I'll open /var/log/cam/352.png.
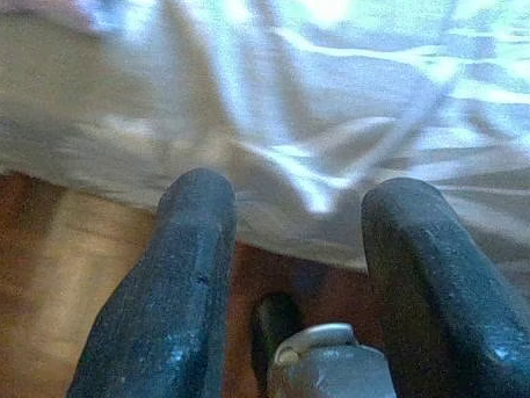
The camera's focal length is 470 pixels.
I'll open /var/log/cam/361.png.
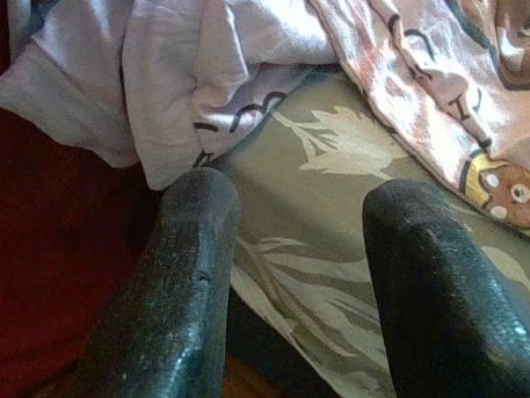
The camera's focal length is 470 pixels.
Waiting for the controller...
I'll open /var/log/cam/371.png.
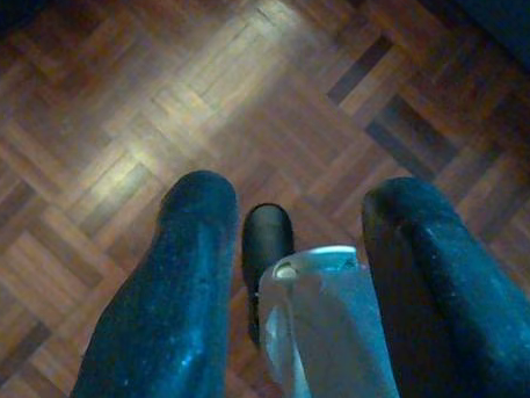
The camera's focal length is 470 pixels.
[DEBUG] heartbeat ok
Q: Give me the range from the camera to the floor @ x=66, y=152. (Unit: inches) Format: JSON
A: {"value_in": 25.7}
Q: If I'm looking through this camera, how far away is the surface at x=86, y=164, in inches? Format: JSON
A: {"value_in": 25.7}
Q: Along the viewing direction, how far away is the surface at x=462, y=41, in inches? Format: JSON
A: {"value_in": 26.6}
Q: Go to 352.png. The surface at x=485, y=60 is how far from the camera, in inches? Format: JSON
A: {"value_in": 10.4}
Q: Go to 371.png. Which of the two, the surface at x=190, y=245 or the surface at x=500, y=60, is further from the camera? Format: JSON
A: {"value": "surface at x=500, y=60"}
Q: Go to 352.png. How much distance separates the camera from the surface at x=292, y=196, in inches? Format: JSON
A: {"value_in": 11.6}
